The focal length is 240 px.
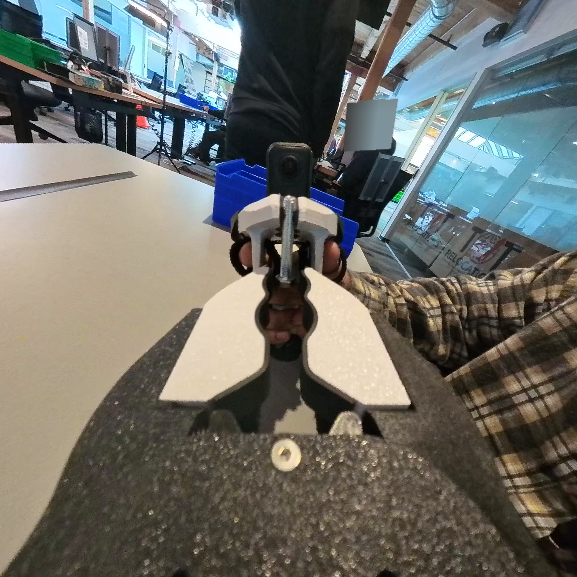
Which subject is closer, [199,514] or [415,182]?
[199,514]

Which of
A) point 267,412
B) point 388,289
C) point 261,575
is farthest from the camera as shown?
point 388,289

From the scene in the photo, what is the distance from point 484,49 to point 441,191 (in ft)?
5.639

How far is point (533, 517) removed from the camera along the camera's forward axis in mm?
227

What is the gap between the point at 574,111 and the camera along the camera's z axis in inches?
81.52

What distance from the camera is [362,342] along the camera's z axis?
0.081 m

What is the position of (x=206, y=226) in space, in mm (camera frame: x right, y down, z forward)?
(-153, -117, 454)

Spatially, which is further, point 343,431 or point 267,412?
point 267,412

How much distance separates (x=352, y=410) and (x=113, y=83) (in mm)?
2892

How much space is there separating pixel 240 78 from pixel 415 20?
469.7 cm

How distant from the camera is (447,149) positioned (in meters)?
3.467

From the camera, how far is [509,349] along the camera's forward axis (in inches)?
11.26

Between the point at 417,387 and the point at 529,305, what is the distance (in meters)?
0.355

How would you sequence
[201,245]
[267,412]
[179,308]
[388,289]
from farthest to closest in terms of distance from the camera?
[201,245], [388,289], [179,308], [267,412]

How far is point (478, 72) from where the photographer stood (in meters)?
3.014

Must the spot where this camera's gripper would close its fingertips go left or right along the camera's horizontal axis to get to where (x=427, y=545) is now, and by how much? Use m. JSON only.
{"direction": "right", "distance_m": 0.023}

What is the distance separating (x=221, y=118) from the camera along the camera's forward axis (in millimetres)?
3814

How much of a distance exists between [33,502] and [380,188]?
1924 millimetres

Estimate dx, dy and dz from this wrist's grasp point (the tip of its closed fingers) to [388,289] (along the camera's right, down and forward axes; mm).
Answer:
(144, 11, 203)

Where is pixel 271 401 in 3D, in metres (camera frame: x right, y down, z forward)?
(-0.015, 0.098, 0.210)

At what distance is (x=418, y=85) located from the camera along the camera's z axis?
452.1cm

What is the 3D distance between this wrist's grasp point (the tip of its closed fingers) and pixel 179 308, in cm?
16.8

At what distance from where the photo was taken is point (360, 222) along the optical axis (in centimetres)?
189.0

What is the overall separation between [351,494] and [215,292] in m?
0.281

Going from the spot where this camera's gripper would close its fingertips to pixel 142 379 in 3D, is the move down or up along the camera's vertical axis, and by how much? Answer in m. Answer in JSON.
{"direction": "down", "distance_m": 0.035}

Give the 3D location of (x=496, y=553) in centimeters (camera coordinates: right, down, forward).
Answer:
(3.3, 4.2, 3.9)
